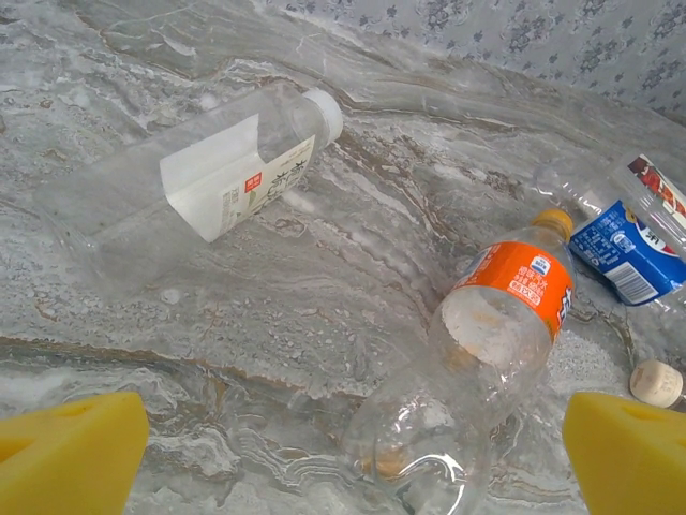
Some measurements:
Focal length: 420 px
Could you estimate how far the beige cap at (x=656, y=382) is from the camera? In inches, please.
~11.8 inches.
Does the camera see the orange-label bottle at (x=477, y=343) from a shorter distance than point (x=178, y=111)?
Yes.
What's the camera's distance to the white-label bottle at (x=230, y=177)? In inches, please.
~9.0 inches.
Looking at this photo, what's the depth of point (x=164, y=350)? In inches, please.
~9.2 inches.
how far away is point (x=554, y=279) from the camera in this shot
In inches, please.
~10.2 inches.
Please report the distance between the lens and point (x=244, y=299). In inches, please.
~10.4 inches.
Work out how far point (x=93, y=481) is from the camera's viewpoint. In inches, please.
~3.0 inches.
